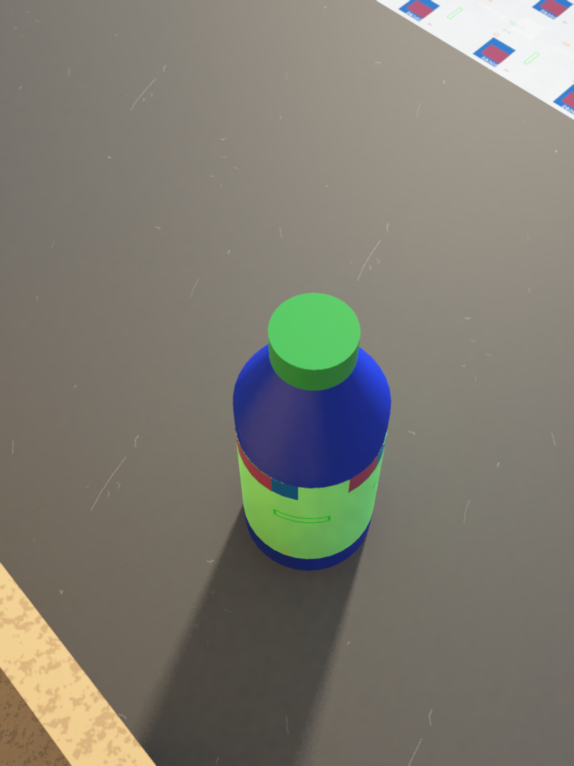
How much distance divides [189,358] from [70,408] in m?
0.06

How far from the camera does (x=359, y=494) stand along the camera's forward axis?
36.6 cm

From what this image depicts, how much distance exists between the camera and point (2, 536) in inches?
16.87

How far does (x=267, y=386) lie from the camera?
32.5cm

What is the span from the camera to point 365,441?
334 millimetres

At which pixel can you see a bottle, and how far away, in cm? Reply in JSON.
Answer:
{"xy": [310, 434], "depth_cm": 32.4}

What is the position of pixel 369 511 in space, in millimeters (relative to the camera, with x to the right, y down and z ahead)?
(35, 54, 400)

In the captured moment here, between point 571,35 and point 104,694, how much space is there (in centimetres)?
165.3

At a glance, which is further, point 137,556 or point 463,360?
point 463,360

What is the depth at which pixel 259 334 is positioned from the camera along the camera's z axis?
0.48 metres

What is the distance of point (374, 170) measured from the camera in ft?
1.77

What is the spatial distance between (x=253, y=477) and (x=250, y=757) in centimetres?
11.5

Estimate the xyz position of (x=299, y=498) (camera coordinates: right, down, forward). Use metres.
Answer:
(0.005, 0.043, 0.353)

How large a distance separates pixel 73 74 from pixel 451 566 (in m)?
0.37

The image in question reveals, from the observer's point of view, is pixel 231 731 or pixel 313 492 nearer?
pixel 313 492

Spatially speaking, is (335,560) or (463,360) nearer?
(335,560)

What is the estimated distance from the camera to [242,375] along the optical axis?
34.6cm

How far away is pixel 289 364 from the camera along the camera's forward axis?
303mm
